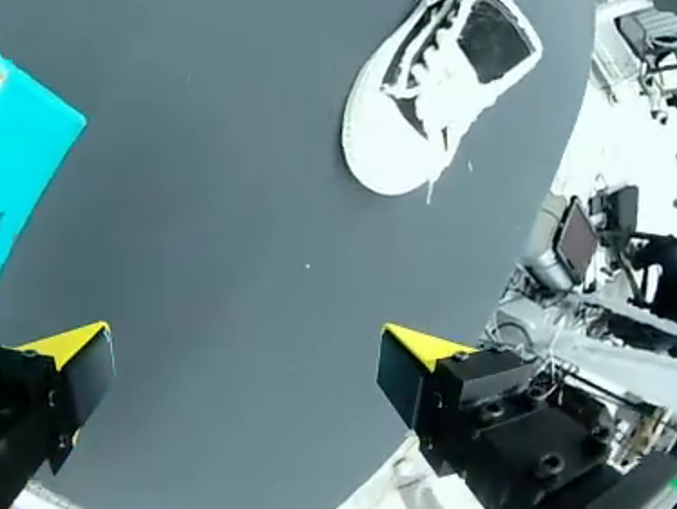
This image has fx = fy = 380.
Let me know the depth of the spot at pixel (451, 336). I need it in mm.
407 millimetres

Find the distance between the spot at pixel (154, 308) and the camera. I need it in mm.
291 millimetres

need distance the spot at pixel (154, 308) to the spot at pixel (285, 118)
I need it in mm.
194 millimetres

